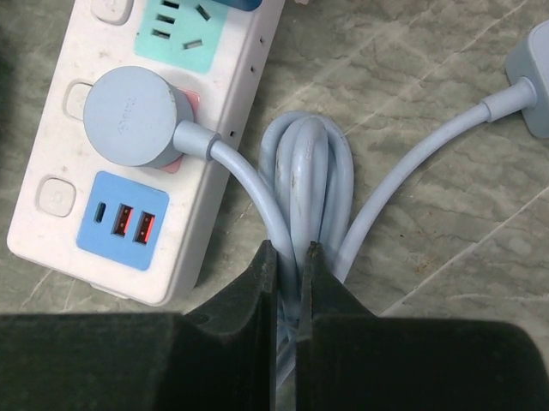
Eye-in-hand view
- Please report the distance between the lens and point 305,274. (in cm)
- 10.8 cm
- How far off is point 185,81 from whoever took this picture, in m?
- 0.152 m
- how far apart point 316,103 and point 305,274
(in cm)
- 9.5 cm
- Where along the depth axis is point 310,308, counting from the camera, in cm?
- 8.2 cm
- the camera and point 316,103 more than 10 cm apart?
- yes
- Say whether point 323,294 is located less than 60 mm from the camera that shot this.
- no
